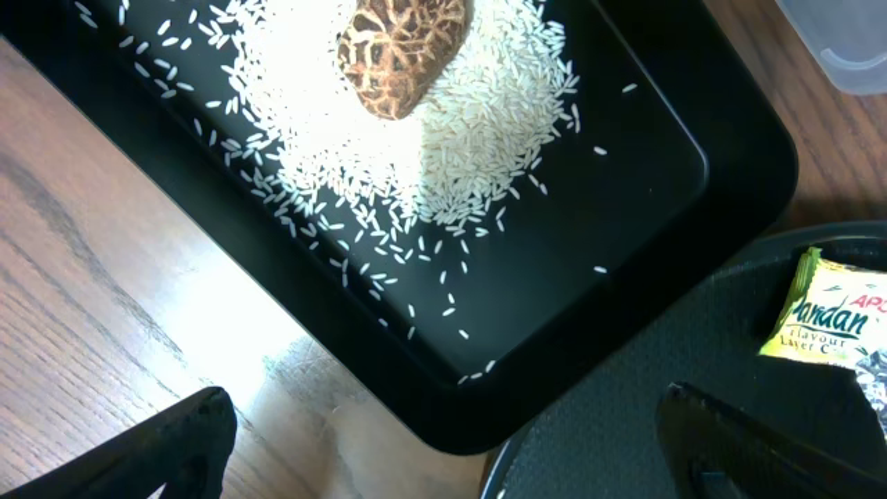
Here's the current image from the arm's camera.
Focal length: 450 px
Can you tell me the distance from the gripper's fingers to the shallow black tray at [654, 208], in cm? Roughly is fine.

16 cm

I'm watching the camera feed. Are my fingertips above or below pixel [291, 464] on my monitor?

above

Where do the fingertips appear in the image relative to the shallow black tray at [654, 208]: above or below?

below

